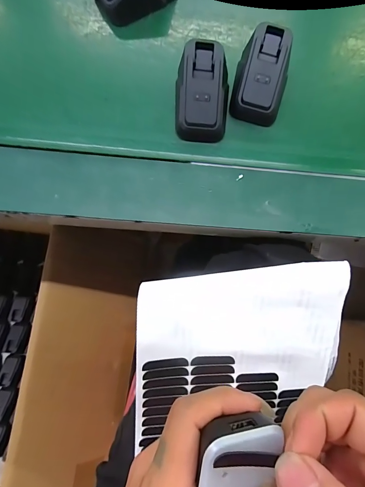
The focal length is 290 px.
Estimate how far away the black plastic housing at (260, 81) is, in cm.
24.3
